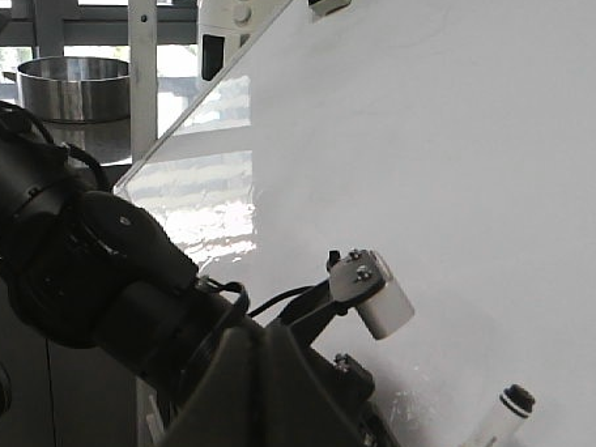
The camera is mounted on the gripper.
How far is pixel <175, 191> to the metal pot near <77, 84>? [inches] About 15 inches, straight-line.
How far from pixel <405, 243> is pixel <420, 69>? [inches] I'd say 7 inches.
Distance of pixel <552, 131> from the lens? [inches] It's roughly 18 inches from the lens.
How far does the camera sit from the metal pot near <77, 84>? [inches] Roughly 41 inches.
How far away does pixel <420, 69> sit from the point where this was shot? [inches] Its depth is about 23 inches.
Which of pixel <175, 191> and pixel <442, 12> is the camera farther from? Probably pixel <175, 191>.
